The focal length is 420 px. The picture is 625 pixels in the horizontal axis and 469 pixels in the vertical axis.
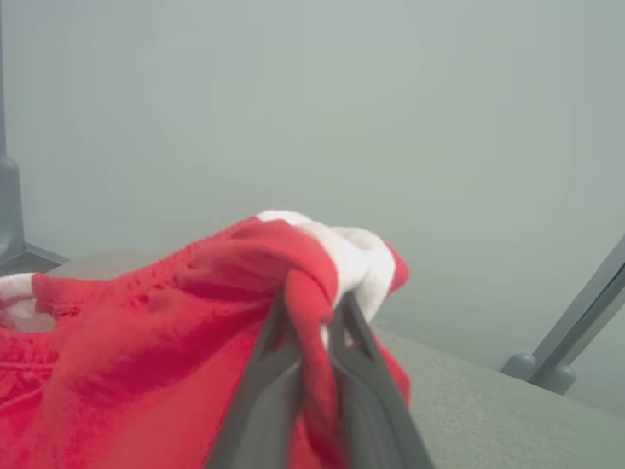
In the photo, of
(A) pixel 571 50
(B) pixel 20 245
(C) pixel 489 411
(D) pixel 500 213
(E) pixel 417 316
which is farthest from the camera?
(B) pixel 20 245

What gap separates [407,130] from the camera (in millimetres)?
571

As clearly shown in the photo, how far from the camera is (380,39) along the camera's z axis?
0.54 meters

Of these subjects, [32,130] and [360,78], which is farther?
[32,130]

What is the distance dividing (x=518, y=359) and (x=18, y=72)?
2.980 ft

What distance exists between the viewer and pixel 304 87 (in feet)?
1.89

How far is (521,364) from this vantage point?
0.67 metres

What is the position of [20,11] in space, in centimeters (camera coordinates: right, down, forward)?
(-41.6, -31.8, 61.1)

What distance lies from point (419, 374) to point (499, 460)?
89 mm

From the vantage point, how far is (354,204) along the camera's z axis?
625mm

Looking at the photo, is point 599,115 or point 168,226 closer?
point 599,115

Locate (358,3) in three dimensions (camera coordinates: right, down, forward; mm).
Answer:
(55, -279, 526)

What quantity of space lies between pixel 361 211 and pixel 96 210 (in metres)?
0.46

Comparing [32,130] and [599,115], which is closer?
[599,115]

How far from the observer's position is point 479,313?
65.5cm

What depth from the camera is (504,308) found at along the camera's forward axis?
0.64 meters

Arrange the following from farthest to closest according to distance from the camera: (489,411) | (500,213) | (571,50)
(500,213) > (571,50) > (489,411)

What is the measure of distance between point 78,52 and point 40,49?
2.51 inches

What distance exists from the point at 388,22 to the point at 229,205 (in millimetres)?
339

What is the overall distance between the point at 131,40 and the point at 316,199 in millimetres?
336

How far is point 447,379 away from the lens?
354mm

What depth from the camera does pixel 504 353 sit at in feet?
2.22

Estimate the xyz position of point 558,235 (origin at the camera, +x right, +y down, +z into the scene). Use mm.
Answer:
(347, 2, 585)
